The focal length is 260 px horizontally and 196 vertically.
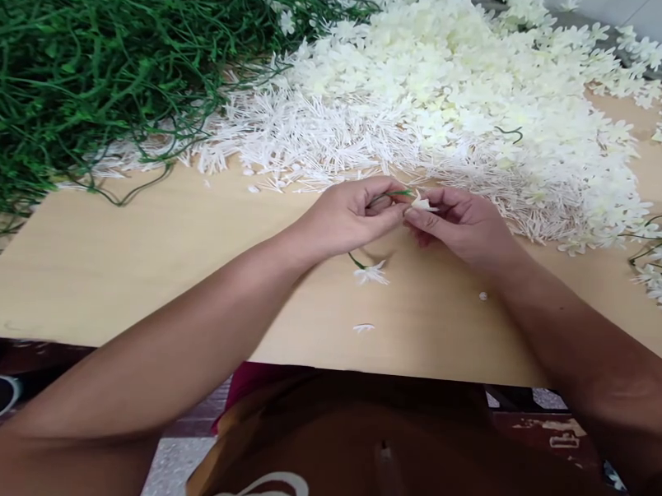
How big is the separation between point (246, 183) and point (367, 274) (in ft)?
0.561

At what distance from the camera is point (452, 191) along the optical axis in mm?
198

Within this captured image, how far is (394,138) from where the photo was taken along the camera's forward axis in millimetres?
269

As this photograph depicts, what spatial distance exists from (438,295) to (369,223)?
122 millimetres

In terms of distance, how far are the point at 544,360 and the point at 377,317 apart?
14.5 cm

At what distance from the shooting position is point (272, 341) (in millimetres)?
239

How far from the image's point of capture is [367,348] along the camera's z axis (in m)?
0.229

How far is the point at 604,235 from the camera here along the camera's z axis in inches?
8.94

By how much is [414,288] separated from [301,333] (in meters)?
0.111

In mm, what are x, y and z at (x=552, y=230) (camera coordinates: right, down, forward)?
(239, -24, 237)

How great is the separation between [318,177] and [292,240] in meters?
0.117

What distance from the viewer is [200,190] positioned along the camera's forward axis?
27.8 cm

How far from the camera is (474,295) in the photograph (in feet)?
0.755

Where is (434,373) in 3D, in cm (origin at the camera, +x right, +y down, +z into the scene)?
(8.8, 14.0, 21.6)

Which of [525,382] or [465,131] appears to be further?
[465,131]

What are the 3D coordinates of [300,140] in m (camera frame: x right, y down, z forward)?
(-0.031, -0.148, 0.271)

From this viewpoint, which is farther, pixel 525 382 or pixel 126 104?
pixel 126 104

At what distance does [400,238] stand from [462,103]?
22.8 cm

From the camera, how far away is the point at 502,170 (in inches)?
9.74

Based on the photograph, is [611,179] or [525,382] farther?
[611,179]

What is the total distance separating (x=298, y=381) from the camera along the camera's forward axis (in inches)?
14.43
